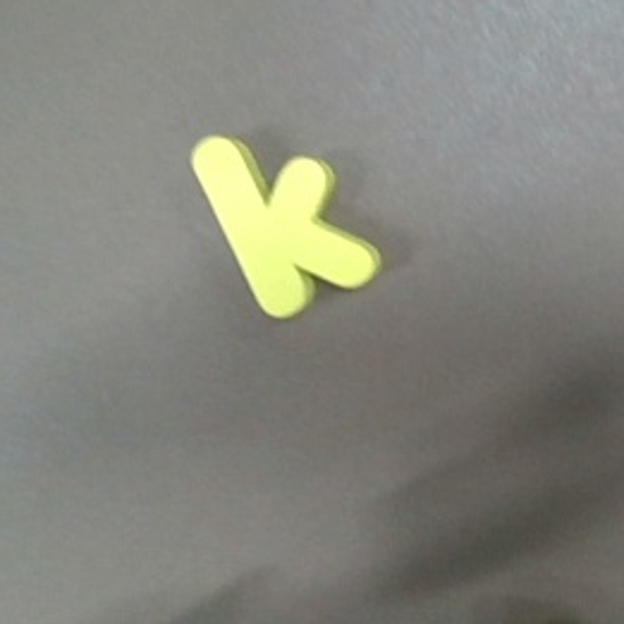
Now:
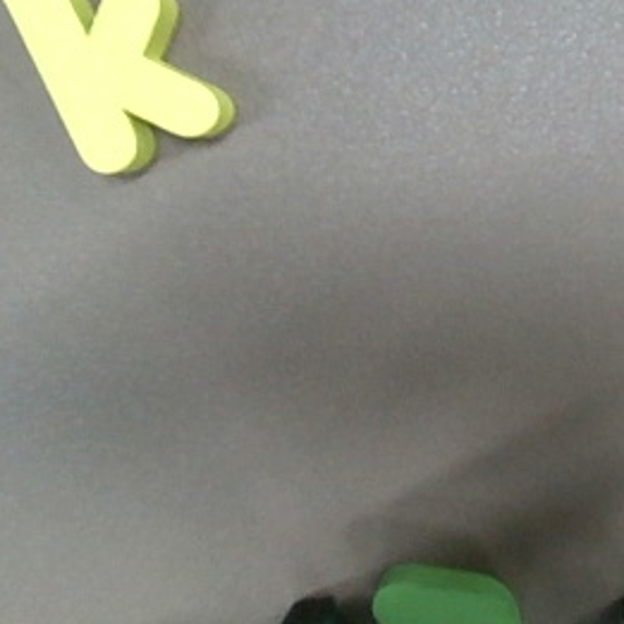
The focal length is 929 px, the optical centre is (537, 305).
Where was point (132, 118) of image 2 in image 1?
[301, 271]
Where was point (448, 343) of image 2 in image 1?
[557, 447]
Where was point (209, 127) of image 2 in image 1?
[363, 278]
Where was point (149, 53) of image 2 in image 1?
[315, 219]
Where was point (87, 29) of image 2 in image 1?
[266, 201]
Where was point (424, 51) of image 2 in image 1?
[536, 208]
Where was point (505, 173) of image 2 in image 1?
[604, 306]
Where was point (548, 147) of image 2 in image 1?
out of view
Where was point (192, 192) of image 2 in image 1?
[344, 326]
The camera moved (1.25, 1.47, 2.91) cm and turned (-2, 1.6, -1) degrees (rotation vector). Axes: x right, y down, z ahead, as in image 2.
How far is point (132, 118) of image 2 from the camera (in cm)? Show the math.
Match in image 1: (301, 271)
Lens distortion: small
Without the rotation = (301, 271) rotated by (2, -1.6, 1) degrees = (274, 234)
Disparity in x = 274 - 132 = 142 px
Pixels from centre = 274 - 537 = -263 px
Depth = (focal length * move right - pixels from centre * move ahead) / disparity = (929 * 1.25 - (-263) * 2.91) / 142 = (1161.25 - (-765.33)) / 142 = 1926.58 / 142 = 13.6 cm
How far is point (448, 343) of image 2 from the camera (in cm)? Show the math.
Match in image 1: (557, 447)
Lens distortion: small
Without the rotation = (557, 447) rotated by (2, -1.6, 1) degrees = (529, 414)
Disparity in x = 529 - 448 = 81 px
Pixels from centre = 529 - 537 = -8 px
Depth = (focal length * move right - pixels from centre * move ahead) / disparity = (929 * 1.25 - (-8) * 2.91) / 81 = (1161.25 - (-23.28)) / 81 = 1184.53 / 81 = 14.6 cm
